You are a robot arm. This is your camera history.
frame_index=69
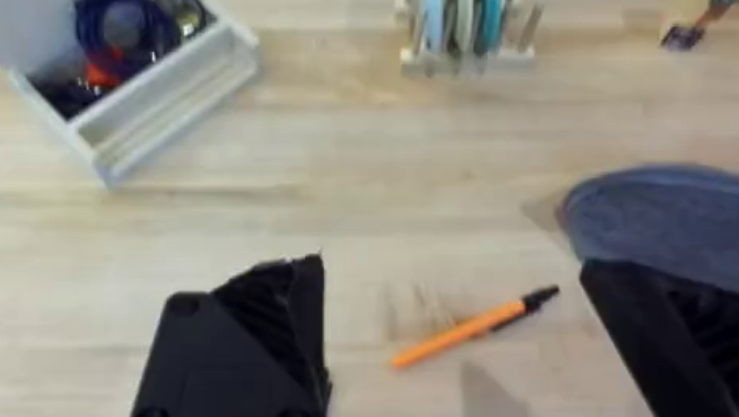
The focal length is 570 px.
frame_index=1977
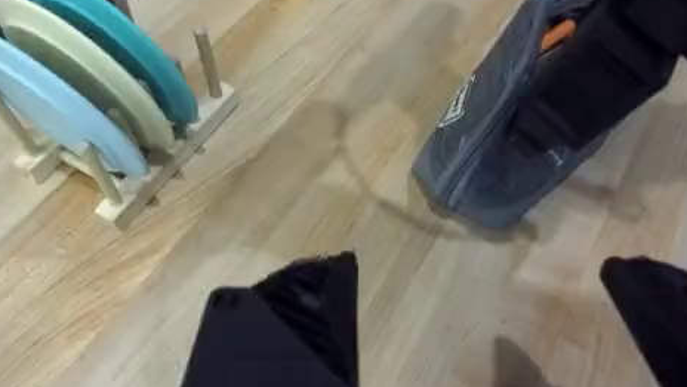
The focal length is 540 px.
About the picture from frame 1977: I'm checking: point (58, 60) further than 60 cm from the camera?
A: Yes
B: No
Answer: B: No
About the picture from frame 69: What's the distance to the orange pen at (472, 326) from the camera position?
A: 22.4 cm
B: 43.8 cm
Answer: B: 43.8 cm
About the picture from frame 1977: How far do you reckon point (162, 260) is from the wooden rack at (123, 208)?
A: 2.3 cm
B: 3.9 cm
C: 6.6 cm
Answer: B: 3.9 cm
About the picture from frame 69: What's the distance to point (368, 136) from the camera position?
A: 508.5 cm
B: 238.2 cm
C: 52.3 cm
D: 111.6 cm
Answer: C: 52.3 cm
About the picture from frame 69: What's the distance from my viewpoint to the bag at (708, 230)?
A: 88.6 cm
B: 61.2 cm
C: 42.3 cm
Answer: C: 42.3 cm
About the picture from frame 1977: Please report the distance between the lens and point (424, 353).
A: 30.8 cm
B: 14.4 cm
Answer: A: 30.8 cm
